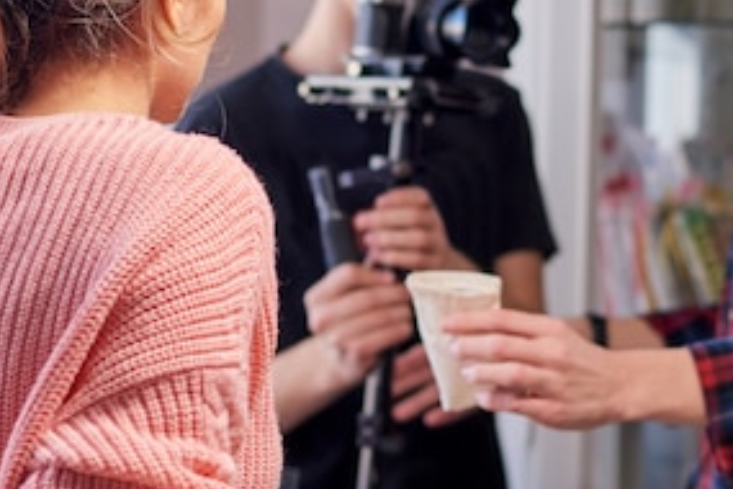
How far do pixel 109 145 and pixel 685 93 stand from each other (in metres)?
1.53

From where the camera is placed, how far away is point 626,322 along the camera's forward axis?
2076mm

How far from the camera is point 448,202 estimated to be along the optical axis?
2.10 meters

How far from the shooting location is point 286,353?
1950 millimetres

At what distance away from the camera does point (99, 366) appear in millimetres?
1026

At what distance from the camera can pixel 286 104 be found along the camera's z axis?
6.69 feet

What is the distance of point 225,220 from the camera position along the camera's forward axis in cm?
107

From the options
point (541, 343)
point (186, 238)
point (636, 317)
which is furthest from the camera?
point (636, 317)

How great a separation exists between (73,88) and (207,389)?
23 cm

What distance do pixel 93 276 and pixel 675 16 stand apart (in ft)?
5.07

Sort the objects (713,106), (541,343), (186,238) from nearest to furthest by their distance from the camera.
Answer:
1. (186,238)
2. (541,343)
3. (713,106)

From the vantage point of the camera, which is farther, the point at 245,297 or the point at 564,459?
the point at 564,459

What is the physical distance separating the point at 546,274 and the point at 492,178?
0.90 feet

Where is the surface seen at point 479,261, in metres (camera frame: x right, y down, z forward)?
(0.12, 0.02, 2.12)

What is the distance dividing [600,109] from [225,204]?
4.50 feet

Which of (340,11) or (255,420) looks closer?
(255,420)

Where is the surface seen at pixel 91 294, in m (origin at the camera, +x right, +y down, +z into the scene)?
(-0.14, 0.03, 1.03)

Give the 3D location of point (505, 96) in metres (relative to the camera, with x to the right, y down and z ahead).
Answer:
(0.15, -0.16, 2.15)

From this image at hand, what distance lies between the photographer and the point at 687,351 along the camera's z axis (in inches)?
66.3

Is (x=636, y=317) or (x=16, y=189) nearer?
(x=16, y=189)

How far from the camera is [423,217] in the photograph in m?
1.88

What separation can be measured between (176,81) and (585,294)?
1218 millimetres

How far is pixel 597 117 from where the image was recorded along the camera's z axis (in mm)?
2378
